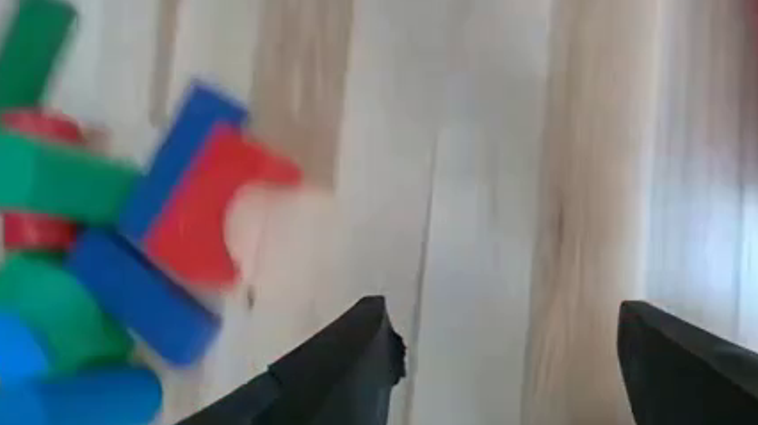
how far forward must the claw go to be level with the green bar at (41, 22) 194 millimeters more.
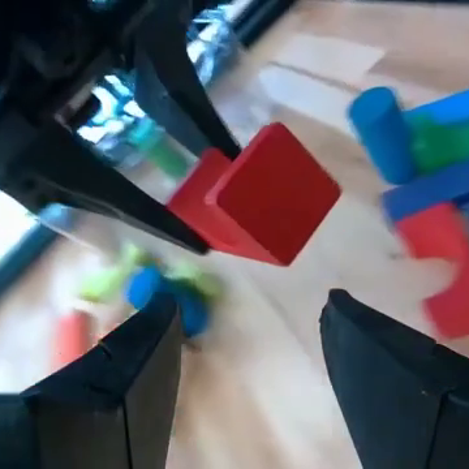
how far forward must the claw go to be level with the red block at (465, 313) 72 millimeters more.
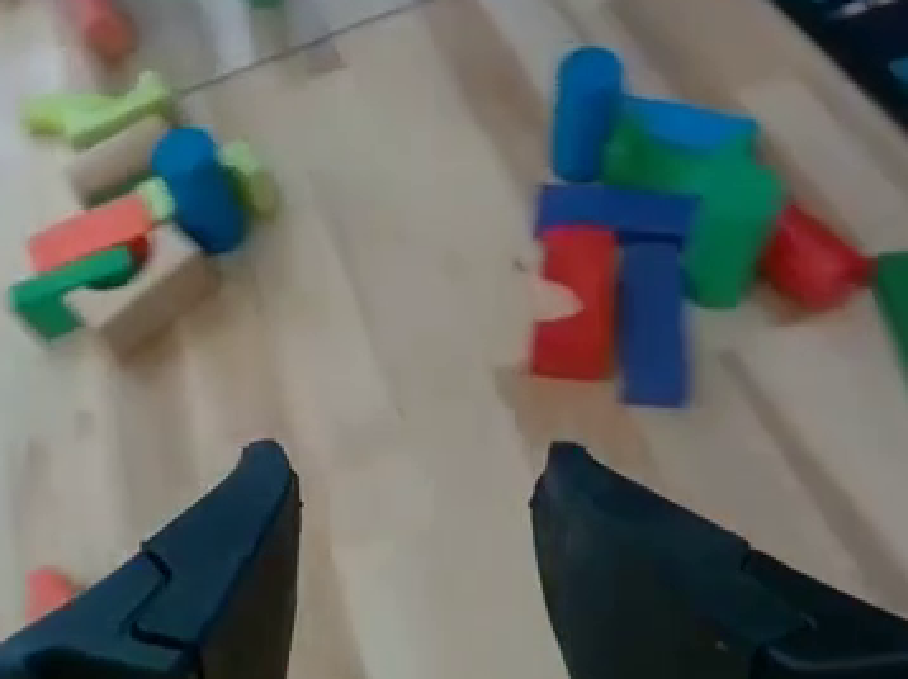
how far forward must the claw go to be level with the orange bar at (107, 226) 304 millimeters more.
